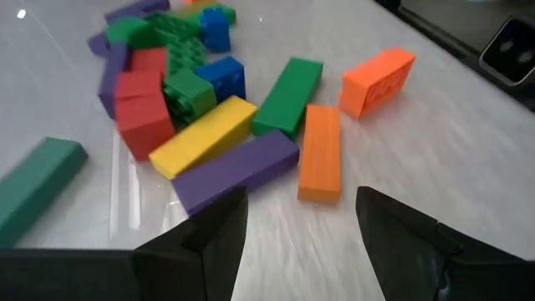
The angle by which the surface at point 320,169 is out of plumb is 89°.
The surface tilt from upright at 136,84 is 90°.
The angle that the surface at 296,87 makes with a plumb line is 88°.
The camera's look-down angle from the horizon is 49°.
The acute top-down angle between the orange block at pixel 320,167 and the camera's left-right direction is 81°.
